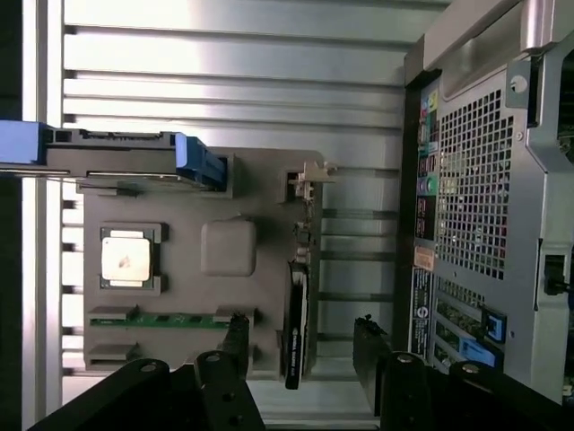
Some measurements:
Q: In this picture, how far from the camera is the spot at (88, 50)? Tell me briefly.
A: Around 12.6 inches.
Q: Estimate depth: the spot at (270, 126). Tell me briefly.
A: I'd estimate 13.0 inches.
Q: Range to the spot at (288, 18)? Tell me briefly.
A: Around 12.8 inches.
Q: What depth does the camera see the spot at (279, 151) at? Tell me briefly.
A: It's roughly 12.8 inches from the lens.
